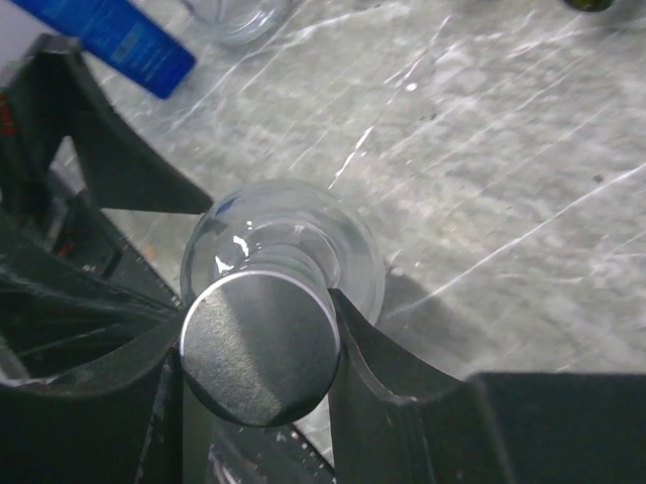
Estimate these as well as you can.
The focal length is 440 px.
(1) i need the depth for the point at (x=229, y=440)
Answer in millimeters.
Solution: Estimated at 338 millimeters.
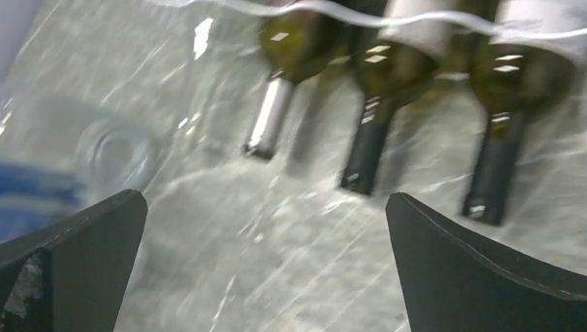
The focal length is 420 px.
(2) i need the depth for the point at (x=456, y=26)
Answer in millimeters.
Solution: Estimated at 319 millimeters.
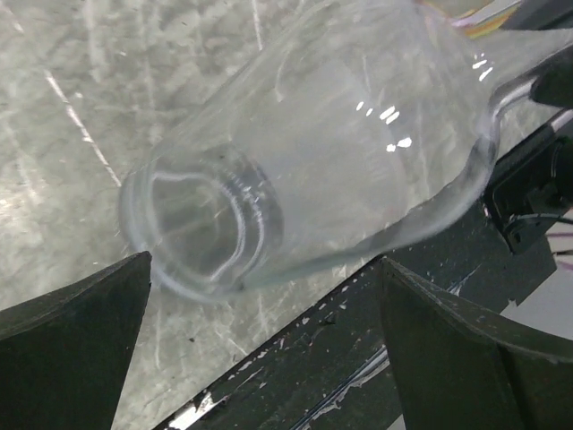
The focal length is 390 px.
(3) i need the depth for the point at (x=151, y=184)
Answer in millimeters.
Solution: Estimated at 235 millimeters.
